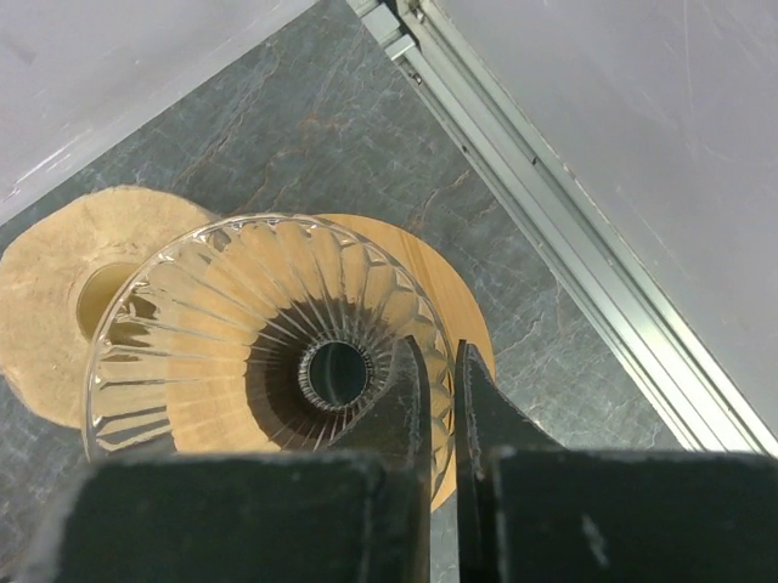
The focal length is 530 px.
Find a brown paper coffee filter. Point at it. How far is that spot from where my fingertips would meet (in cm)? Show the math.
Where the fingertips would meet: pixel (446, 354), depth ≈ 14.9 cm
Brown paper coffee filter: pixel (67, 264), depth ≈ 23.6 cm
Ahead = object depth − fingertip depth = 23.6 − 14.9 = 8.7 cm
Right of the fingertips ≈ -17.3 cm
Down from the fingertips ≈ -3.1 cm
Total distance = √(ahead² + right² + down²) = √(8.7² + (-17.3)² + (-3.1)²) = 19.6 cm
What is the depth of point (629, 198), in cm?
32.5
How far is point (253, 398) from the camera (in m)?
0.17
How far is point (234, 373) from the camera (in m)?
0.17
